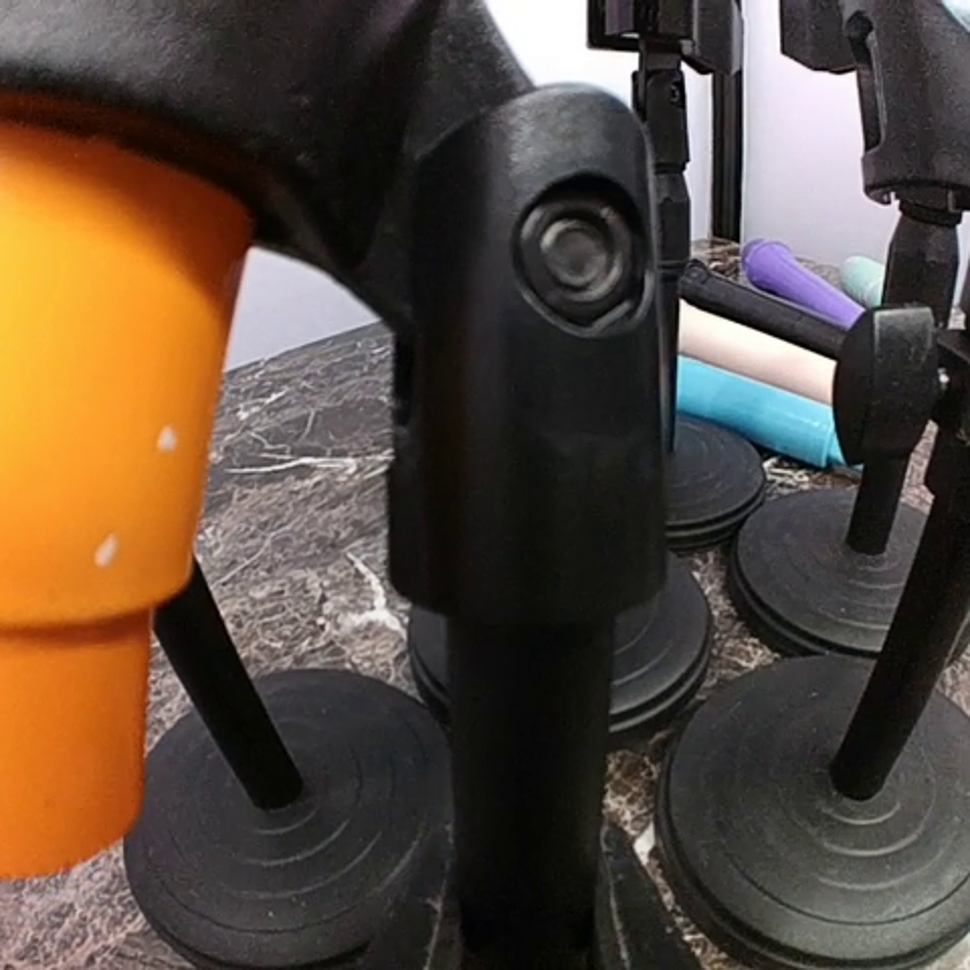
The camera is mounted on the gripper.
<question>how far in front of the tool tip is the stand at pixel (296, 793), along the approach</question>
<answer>2.6 inches</answer>
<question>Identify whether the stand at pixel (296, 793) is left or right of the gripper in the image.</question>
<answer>left</answer>
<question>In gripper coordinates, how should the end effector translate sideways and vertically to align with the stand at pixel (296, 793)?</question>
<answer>left by 2.5 inches / down by 2.6 inches</answer>
